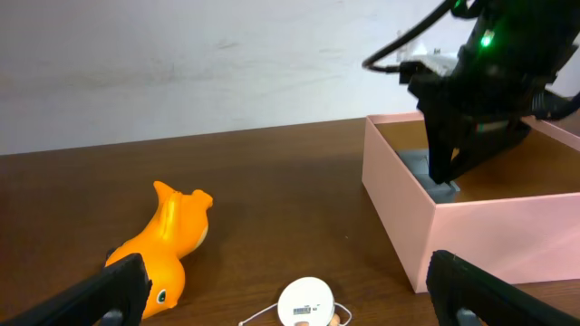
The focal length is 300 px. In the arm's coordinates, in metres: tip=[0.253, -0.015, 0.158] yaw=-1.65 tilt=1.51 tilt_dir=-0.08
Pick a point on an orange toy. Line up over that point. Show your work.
Orange toy: at (172, 235)
Spot straight below the gripper: below the image
Error right in the image ≈ -0.119 m
Error up in the image ≈ 0.141 m
Image right, in the arm's axes = (cos(yaw), sin(yaw)) = (cos(-1.65), sin(-1.65)) = (-0.079, -0.997)
Image up, in the arm's axes = (-sin(yaw), cos(yaw)) = (0.997, -0.079)
Move = error right × image right + error up × image up = -0.119 × (-0.079, -0.997) + 0.141 × (0.997, -0.079) = (0.150, 0.108) m
Target = tip + move = (0.253, -0.015) + (0.150, 0.108) = (0.403, 0.093) m
Distance to move = √(0.150² + 0.108²) = 0.185 m
Lined up before the move (within 0.02 m)? 0.185 ≥ 0.02, so no
